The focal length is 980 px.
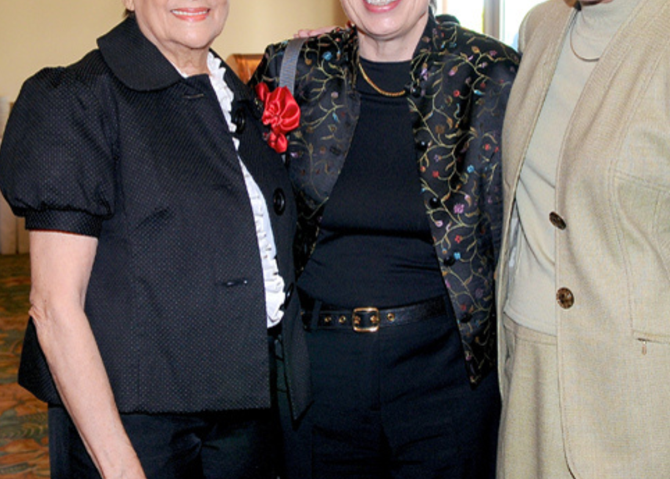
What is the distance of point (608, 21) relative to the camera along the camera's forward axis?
5.22ft

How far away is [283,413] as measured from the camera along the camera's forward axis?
187 centimetres

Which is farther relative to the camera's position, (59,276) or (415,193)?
(415,193)

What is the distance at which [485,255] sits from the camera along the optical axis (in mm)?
1831

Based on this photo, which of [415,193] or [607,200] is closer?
[607,200]

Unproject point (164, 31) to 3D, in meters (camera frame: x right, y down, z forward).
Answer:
(-0.29, -0.36, 1.70)

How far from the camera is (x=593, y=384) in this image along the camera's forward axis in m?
1.54

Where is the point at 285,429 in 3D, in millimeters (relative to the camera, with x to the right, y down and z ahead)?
(-93, 361, 1891)

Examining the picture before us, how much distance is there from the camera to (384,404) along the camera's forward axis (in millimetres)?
1851

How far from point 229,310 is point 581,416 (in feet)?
1.96

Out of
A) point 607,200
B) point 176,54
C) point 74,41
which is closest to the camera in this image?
point 607,200

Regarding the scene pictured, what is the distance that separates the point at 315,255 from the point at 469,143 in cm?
36

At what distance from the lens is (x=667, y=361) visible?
1.50 m

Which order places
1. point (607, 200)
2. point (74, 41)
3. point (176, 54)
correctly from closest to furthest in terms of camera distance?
1. point (607, 200)
2. point (176, 54)
3. point (74, 41)

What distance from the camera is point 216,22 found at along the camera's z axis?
1.74m

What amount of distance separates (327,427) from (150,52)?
2.52 ft

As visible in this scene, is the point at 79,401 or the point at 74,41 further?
the point at 74,41

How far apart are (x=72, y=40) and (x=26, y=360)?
895 cm

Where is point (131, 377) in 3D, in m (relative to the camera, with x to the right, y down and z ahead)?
(-0.33, 0.22, 1.60)

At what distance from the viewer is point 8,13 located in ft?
32.0

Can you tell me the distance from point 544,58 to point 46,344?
96 cm

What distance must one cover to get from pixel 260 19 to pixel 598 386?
9.68 m

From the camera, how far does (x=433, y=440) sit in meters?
1.87
